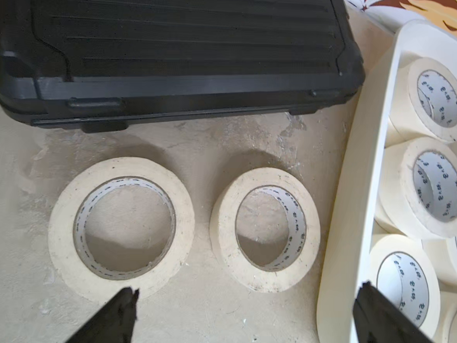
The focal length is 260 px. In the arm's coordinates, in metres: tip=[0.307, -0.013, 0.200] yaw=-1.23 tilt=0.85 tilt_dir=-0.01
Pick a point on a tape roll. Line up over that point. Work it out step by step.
Tape roll: at (97, 282)
Where the gripper would land: (184, 267)
Offset right in the image ≈ -0.071 m
Offset up in the image ≈ -0.007 m
Image right, in the arm's axes = (cos(yaw), sin(yaw)) = (cos(-1.23), sin(-1.23)) = (0.334, -0.942)
Image up, in the arm's axes = (-sin(yaw), cos(yaw)) = (0.942, 0.334)
Move = offset right × image right + offset up × image up = -0.071 × (0.334, -0.942) + (-0.007) × (0.942, 0.334) = (-0.030, 0.065) m
New position = tip + move = (0.307, -0.013) + (-0.030, 0.065) = (0.277, 0.052) m
Length of the move = √((-0.030)² + 0.065²) = 0.072 m
Lined up already (within 0.02 m)? 0.072 ≥ 0.02, so no
